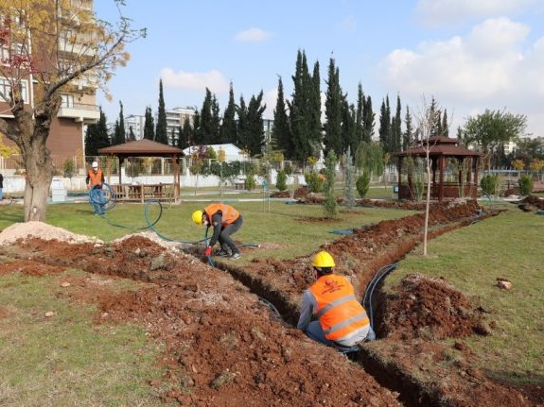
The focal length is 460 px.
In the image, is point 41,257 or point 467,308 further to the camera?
point 41,257

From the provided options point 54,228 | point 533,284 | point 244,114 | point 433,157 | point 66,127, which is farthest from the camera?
point 244,114

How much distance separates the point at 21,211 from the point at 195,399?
15769 mm

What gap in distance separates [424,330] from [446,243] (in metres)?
5.77

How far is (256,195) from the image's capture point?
26869 millimetres

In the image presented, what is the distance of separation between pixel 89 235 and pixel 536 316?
9505mm

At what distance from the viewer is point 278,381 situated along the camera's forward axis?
3.55 m

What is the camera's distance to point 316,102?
48.8 metres

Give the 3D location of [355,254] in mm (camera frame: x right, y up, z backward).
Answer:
(1560, -956, -8546)

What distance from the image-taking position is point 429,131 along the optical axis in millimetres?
9485

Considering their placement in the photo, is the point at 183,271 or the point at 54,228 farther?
the point at 54,228

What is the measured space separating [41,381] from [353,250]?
20.0ft

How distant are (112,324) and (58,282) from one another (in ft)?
7.39

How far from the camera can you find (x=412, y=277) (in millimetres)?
6419

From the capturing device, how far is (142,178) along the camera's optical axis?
3626 centimetres

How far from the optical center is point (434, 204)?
60.4ft

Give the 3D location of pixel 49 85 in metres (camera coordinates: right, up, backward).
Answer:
(-5.86, 3.12, -12.22)

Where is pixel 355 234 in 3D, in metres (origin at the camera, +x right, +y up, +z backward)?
(1.95, -0.73, -10.69)

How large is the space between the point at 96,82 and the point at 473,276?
11.9 meters

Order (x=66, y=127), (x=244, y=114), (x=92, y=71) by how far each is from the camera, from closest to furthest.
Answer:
1. (x=92, y=71)
2. (x=66, y=127)
3. (x=244, y=114)

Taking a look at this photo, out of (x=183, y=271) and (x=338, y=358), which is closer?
(x=338, y=358)

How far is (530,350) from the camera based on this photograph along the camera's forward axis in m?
4.23

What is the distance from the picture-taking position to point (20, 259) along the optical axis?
841 cm
